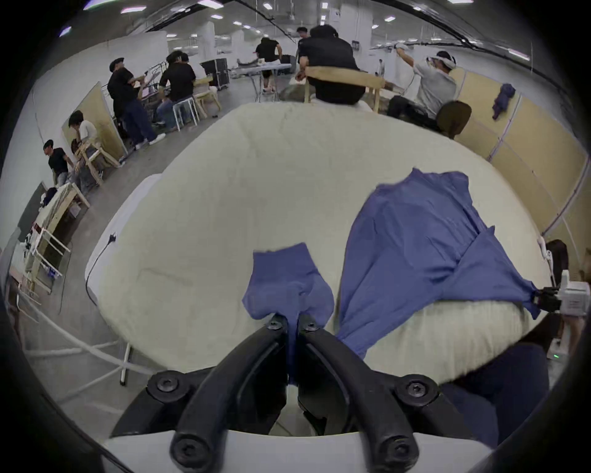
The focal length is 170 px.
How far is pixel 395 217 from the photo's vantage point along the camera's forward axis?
30.9 centimetres

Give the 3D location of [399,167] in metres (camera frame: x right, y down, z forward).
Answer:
(0.303, -0.205, 0.427)

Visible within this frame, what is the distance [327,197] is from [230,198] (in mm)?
196

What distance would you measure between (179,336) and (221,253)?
0.146m

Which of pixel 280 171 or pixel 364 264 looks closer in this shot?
pixel 364 264

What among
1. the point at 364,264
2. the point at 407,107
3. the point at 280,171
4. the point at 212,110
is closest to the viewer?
the point at 364,264

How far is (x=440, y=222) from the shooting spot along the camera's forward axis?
0.304 m

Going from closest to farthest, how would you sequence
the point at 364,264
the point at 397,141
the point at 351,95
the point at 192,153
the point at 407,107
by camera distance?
the point at 364,264
the point at 192,153
the point at 397,141
the point at 351,95
the point at 407,107

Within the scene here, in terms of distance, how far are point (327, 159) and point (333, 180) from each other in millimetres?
89

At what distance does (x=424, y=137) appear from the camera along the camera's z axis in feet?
2.102

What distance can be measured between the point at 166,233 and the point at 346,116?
836 millimetres

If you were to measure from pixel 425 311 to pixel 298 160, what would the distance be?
1.377 ft

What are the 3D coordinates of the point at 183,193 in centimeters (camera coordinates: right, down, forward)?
(-26.3, -10.3, 34.9)

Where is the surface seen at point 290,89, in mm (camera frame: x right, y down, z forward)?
(-50, -1491, 1358)

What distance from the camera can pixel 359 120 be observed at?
64.4 cm

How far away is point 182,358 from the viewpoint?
17.1 centimetres

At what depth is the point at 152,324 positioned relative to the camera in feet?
0.624

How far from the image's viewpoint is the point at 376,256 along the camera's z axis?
0.267m

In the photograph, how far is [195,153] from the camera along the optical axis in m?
0.456

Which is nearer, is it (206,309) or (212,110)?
(206,309)

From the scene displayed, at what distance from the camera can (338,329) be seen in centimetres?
20.6

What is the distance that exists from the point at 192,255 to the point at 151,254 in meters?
0.100

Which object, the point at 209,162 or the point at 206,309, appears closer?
the point at 206,309
